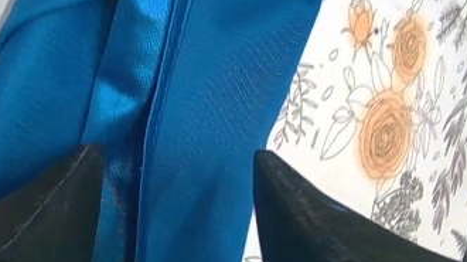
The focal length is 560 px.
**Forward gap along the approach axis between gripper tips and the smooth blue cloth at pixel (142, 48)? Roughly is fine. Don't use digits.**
two centimetres

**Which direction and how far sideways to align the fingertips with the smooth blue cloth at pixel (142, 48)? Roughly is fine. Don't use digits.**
left: one centimetre

